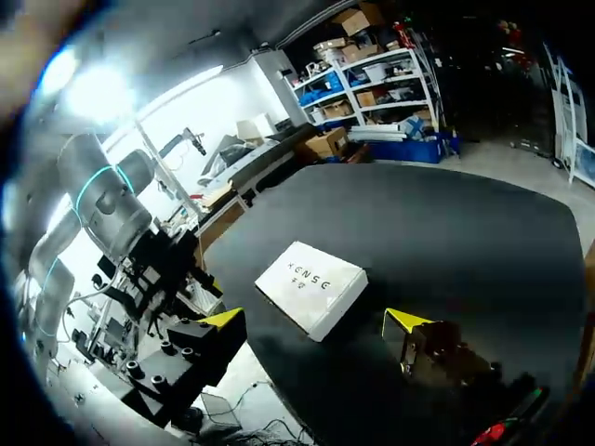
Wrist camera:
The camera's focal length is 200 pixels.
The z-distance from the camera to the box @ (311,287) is 35.4 cm.
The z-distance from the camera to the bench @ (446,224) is 35.9 cm.
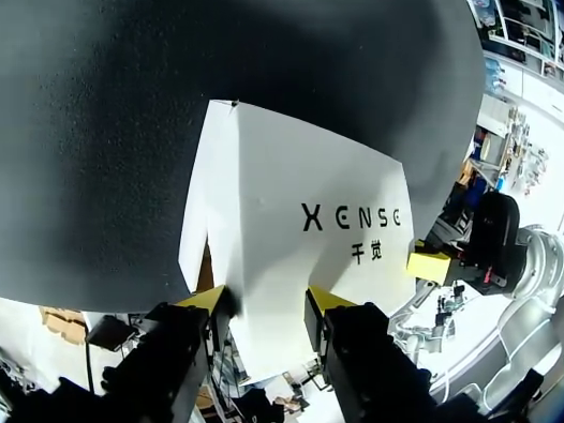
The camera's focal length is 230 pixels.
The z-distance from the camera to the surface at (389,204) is 19.2 cm.
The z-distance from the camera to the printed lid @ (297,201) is 12.8 cm.
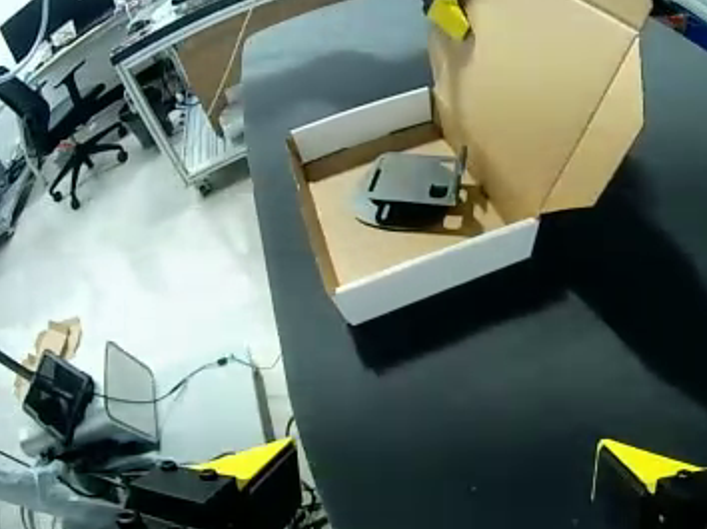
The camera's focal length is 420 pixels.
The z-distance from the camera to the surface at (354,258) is 33.2 cm.
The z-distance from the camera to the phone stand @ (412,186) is 33.4 cm.
